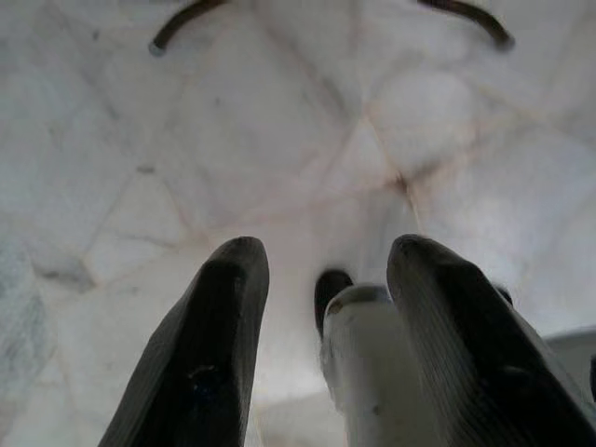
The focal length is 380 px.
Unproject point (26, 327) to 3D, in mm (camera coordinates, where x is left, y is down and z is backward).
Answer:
(514, 195, -710)

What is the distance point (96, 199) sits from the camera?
2.349 feet

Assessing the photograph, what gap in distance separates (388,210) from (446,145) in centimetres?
15.9

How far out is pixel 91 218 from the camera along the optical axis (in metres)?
0.713

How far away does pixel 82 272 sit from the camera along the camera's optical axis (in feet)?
2.324

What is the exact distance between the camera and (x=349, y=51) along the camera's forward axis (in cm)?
70.6

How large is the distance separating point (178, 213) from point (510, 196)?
1.975 ft

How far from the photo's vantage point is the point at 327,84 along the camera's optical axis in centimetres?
70.3

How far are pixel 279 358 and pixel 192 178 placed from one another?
36.3cm

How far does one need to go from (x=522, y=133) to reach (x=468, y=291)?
737 millimetres

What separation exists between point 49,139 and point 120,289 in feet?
1.116

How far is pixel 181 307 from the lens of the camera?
67 mm

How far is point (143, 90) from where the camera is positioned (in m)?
0.740

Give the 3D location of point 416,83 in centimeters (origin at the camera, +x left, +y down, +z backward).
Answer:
(-21.4, -25.8, -69.5)

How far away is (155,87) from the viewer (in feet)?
2.415

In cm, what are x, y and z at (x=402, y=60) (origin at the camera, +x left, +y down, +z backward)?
(-19.0, -30.1, -69.9)

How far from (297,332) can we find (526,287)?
410 mm

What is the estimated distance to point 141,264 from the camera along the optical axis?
2.301 ft
